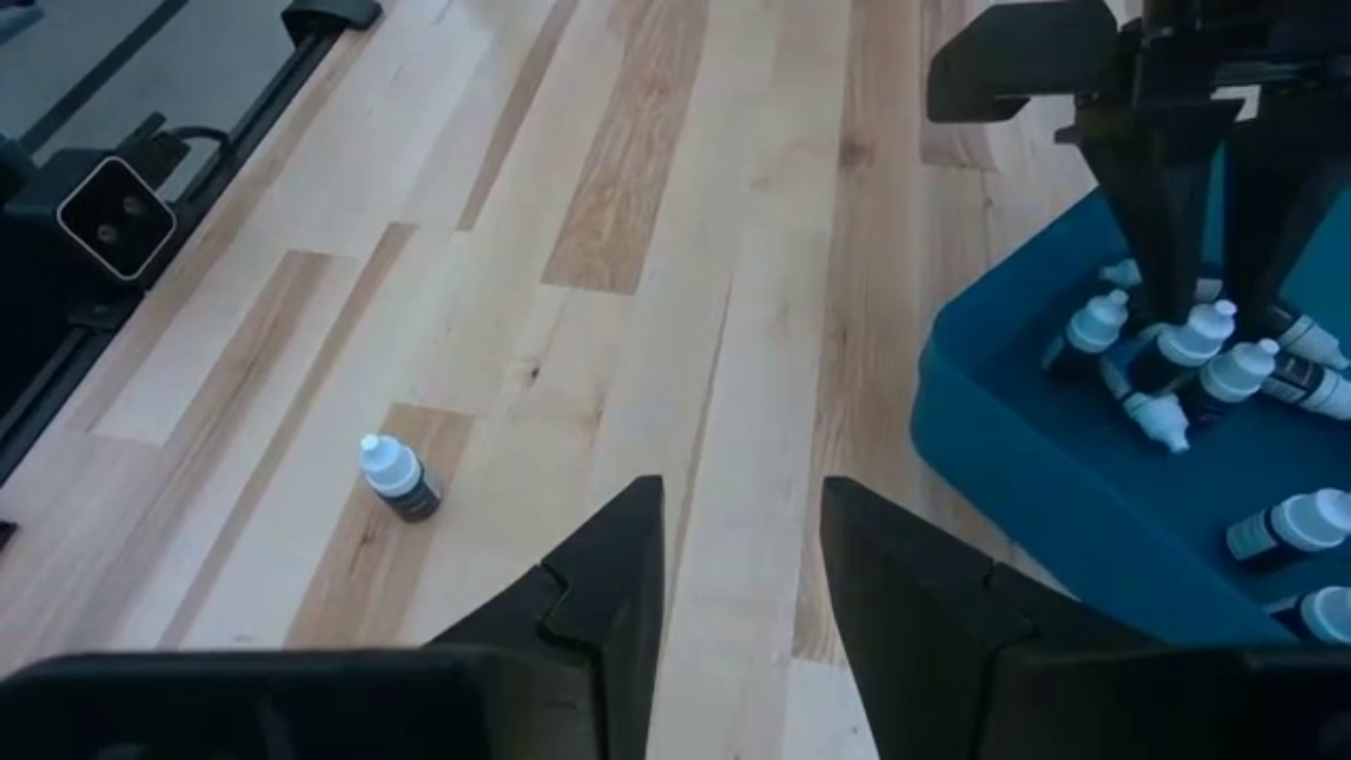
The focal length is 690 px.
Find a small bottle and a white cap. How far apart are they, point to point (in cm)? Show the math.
Small bottle: at (1090, 334), depth ≈ 26.5 cm
White cap: at (391, 467), depth ≈ 23.7 cm
Gap across the image ≈ 26.4 cm
Depth gap = 26.5 − 23.7 = 2.8 cm
Total distance = √(gap across the image² + depth gap²) = √(26.4² + 2.8²) = 26.5 cm
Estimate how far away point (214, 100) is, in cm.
38.5
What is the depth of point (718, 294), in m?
0.323
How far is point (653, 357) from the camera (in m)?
0.305
